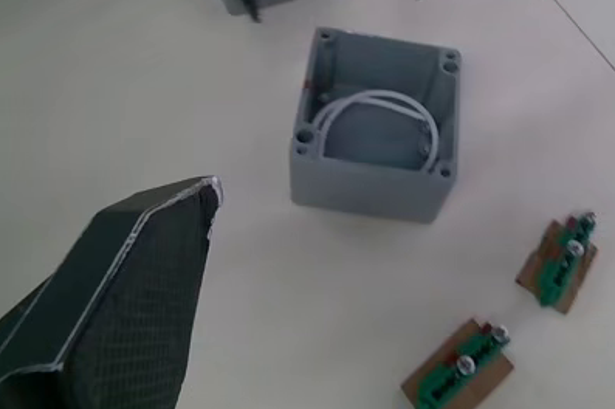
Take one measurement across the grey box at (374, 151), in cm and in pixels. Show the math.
True size ≈ 8.0 cm
Opposite edges: (364, 214), (393, 39)
Size in pixels = √((393 - 364)² + (214 - 39)²) = 177 px
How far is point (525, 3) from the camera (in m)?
0.384
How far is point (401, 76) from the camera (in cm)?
29.2
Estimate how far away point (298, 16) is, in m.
0.346
